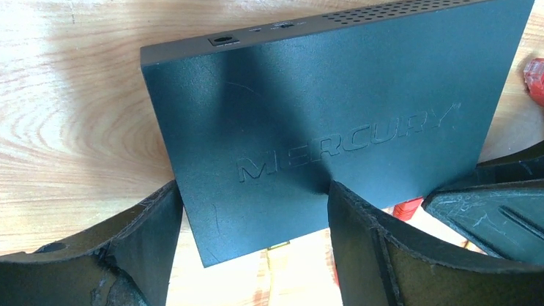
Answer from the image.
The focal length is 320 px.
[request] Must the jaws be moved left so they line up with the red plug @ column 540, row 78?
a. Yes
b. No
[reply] b
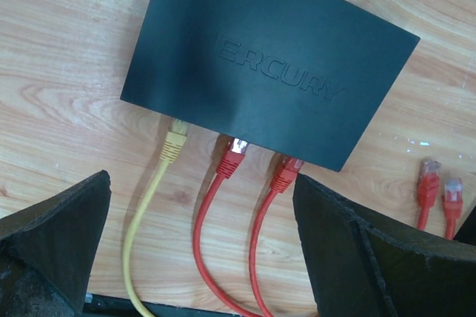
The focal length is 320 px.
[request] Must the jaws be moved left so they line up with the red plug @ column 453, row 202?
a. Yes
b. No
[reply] b
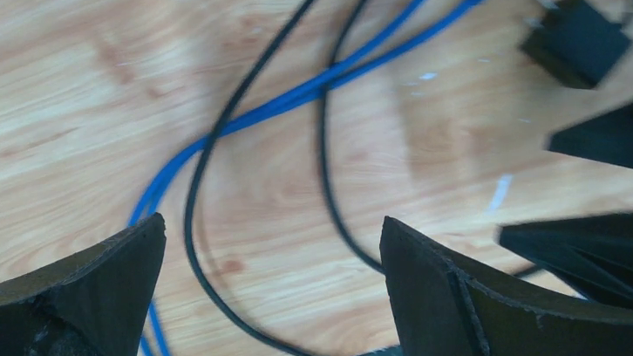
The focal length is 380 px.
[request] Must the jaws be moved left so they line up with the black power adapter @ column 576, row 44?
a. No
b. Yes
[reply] a
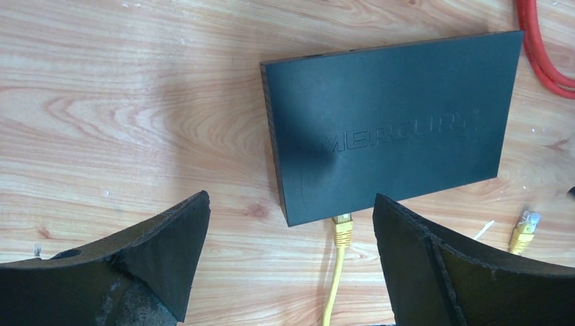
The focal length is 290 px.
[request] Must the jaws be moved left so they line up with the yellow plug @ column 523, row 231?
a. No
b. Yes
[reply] a
